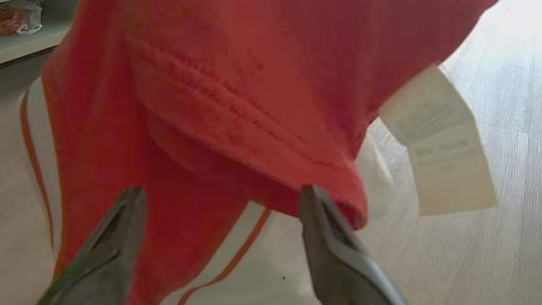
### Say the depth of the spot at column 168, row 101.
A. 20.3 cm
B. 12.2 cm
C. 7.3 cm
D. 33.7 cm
B

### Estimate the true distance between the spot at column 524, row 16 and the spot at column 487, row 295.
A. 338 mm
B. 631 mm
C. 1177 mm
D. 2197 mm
D

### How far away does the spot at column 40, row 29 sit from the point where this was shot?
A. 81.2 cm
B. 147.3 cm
B

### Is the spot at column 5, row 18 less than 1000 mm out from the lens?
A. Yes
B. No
B

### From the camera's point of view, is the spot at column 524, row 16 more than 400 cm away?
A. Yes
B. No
B

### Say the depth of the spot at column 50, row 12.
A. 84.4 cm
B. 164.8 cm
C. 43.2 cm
B

